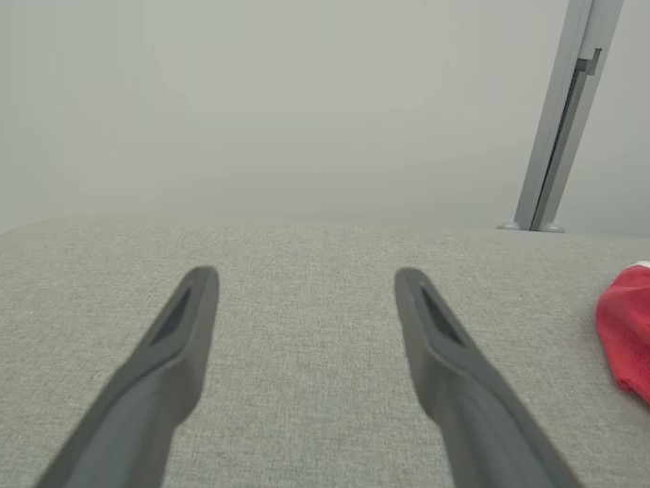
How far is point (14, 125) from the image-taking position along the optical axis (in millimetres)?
715

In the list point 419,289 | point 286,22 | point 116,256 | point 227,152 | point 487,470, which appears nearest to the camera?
point 487,470

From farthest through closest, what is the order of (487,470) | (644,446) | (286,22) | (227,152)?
(227,152)
(286,22)
(644,446)
(487,470)

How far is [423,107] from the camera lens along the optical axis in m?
0.657

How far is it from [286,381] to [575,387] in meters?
0.157

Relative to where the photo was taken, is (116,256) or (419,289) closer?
(419,289)

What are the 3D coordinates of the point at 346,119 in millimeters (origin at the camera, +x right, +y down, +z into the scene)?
(32, -181, 672)

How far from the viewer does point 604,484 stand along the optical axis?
0.201m

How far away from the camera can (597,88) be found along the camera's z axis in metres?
0.631

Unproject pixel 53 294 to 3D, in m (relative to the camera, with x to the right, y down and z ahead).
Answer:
(-0.194, 0.036, 0.324)

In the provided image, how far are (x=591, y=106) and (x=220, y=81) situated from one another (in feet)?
1.719

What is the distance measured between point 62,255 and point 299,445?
281mm

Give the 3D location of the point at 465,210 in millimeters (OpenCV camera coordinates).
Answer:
(221, -53, 727)

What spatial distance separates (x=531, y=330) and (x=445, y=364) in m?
0.245

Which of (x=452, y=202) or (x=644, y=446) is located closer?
(x=644, y=446)

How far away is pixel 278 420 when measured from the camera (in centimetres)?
22.9

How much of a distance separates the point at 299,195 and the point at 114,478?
0.684 m

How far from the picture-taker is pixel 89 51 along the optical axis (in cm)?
65.1

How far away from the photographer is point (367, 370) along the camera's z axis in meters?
0.259

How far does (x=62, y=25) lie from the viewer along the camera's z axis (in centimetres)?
63.6

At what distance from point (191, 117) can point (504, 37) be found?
0.451 metres

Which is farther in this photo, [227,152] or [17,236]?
[227,152]

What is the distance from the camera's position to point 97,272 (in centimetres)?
35.3
